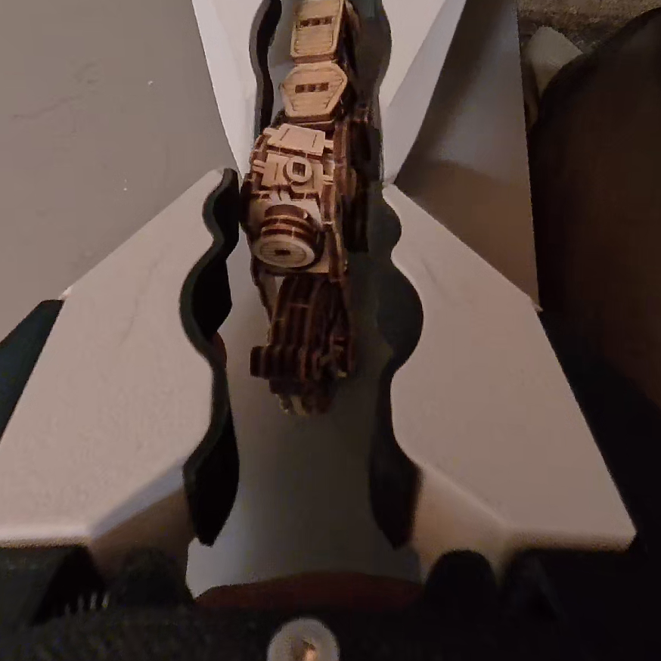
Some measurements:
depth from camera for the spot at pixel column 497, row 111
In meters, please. 0.21 meters
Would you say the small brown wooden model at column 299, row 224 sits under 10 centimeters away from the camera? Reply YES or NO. NO
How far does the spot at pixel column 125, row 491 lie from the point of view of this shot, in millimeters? 70 millimeters
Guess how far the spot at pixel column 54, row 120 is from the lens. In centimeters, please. 21 centimeters
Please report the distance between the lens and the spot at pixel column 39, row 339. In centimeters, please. 9 centimeters
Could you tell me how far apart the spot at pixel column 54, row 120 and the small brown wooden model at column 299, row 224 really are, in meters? 0.13 meters
